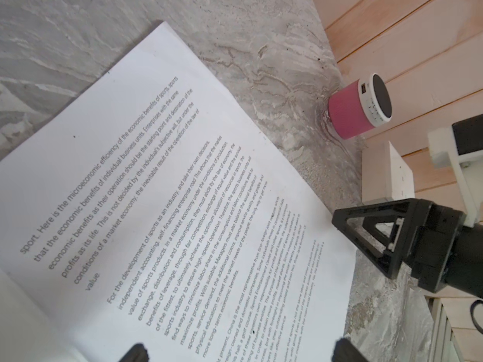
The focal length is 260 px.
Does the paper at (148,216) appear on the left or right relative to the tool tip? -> Left
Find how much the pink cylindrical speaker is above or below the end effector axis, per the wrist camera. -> 4.6 centimeters up
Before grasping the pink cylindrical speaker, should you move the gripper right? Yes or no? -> Yes
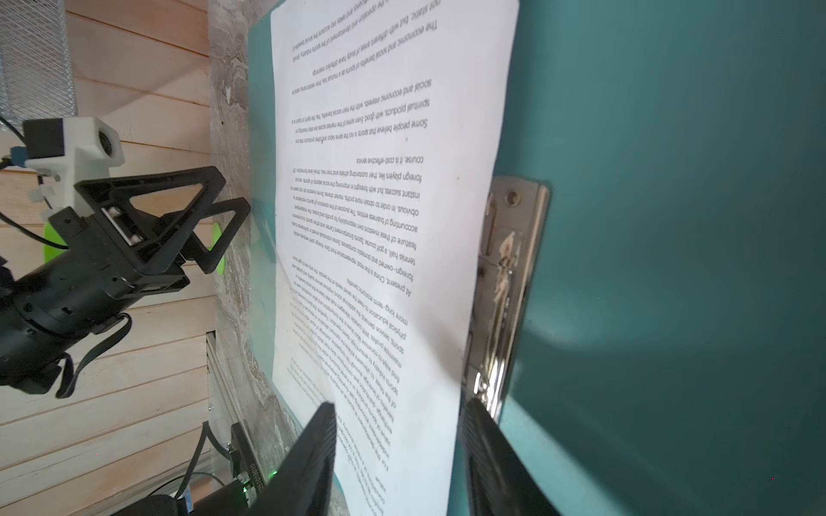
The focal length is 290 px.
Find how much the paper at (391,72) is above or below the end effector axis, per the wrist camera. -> 9.7 centimeters up
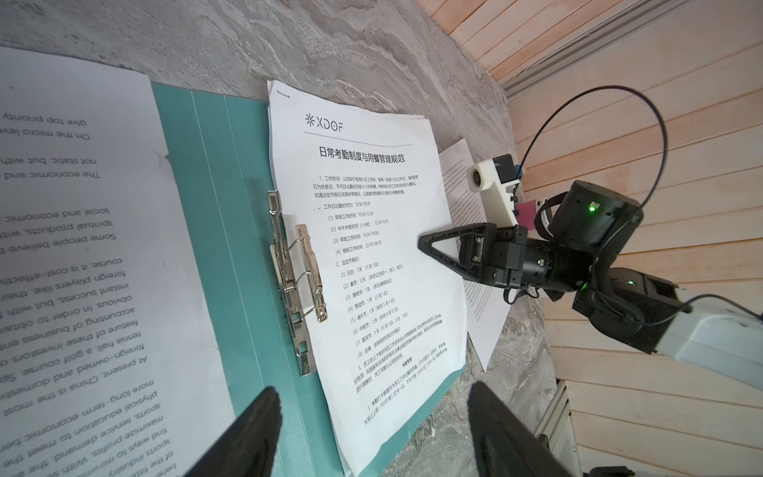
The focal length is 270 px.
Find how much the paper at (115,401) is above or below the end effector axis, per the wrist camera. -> 3.9 centimeters down
